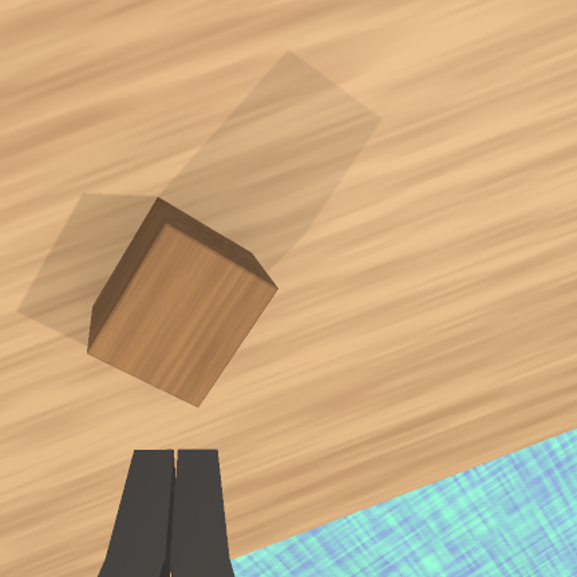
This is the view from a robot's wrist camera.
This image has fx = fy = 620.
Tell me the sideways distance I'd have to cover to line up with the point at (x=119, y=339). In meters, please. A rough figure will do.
0.02 meters to the left
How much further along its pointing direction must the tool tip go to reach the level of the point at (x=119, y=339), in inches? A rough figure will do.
approx. 2 inches
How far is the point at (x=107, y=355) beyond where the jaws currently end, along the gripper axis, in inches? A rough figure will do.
approx. 2 inches
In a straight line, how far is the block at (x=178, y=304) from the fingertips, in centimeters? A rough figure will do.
approx. 6 centimeters
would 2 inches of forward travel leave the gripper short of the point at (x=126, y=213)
yes
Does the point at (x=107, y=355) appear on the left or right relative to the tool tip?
left
